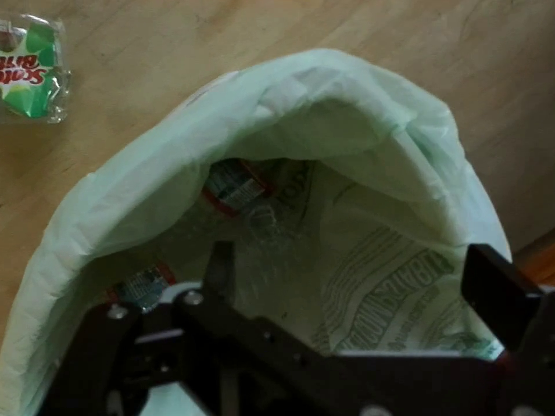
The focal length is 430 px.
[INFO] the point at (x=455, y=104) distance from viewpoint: 41 cm.
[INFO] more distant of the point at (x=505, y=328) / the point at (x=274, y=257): The point at (x=274, y=257).
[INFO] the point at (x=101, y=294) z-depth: 25 cm.
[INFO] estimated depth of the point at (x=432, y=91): 40 cm.
